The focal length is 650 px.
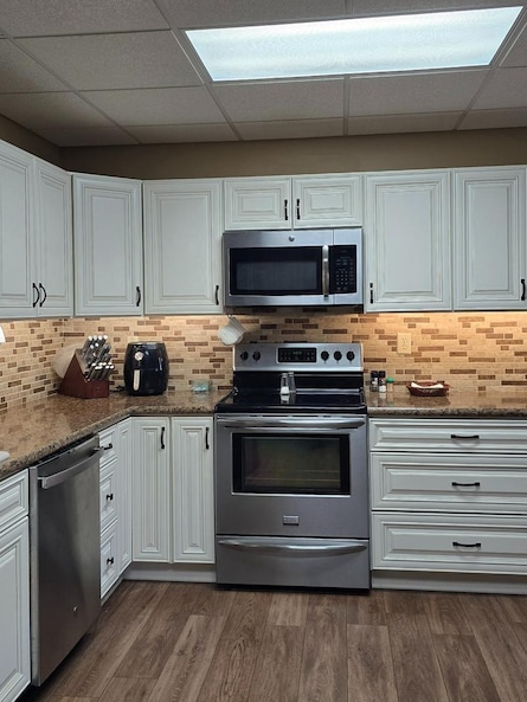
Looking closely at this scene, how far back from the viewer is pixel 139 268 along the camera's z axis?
12.1 ft

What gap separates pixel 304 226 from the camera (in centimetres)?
361

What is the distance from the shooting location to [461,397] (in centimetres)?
356

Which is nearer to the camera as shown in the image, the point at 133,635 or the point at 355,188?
the point at 133,635

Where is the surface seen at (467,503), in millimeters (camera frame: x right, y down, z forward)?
(995, 742, 3226)

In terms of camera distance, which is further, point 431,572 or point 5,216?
point 431,572

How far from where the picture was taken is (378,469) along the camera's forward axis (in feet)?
10.7

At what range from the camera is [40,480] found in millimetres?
2349

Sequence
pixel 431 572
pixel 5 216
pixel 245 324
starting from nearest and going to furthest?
pixel 5 216 < pixel 431 572 < pixel 245 324

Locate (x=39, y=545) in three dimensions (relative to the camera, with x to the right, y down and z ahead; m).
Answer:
(-0.80, 0.69, 2.37)

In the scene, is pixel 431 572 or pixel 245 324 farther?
pixel 245 324

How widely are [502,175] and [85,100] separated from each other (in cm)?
218

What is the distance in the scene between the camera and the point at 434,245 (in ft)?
11.5

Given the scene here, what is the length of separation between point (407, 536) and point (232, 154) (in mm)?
2377

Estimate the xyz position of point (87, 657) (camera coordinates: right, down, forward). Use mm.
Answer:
(-712, 1233, 2703)

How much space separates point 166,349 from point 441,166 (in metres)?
1.96

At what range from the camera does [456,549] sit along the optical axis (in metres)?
3.23

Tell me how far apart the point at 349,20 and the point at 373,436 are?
191 centimetres

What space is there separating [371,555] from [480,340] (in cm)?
138

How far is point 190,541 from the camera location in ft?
11.1

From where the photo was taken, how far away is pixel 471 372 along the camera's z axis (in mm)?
3786

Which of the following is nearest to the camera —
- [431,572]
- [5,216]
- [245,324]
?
[5,216]

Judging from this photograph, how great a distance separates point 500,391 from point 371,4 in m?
2.38
